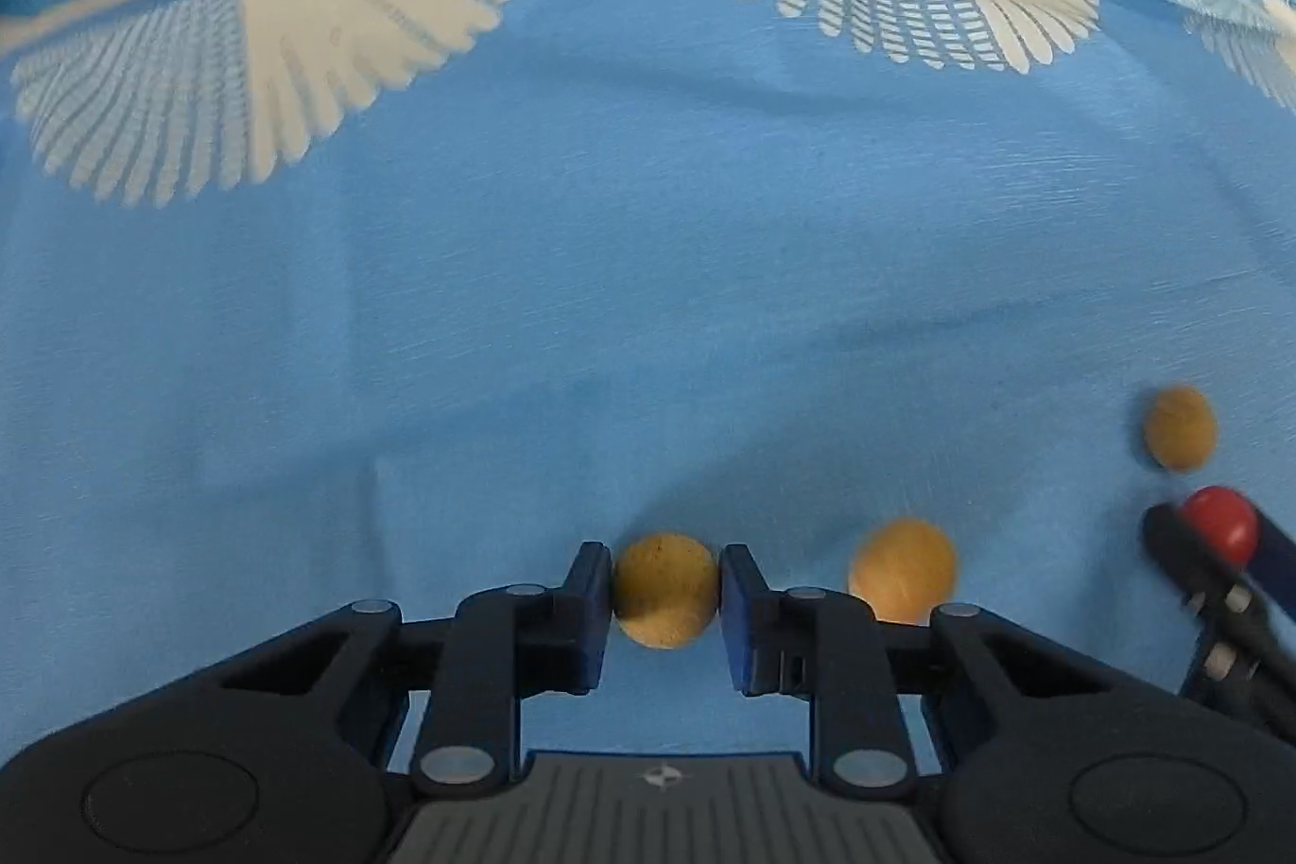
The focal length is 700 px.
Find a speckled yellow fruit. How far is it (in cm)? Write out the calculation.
Pixel: (665, 593)
Edges: (665, 533), (665, 648)
Size in pixels = 648 - 533 = 115 px
Actual size ≈ 2.4 cm
Distance from the camera = focal length · actual size / size in pixels = 700 · 2.4 / 115 = 14.6 cm
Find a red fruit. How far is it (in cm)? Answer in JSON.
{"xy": [1226, 520], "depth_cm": 14.9}
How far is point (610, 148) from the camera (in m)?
0.21
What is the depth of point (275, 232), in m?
0.19
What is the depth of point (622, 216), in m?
0.20
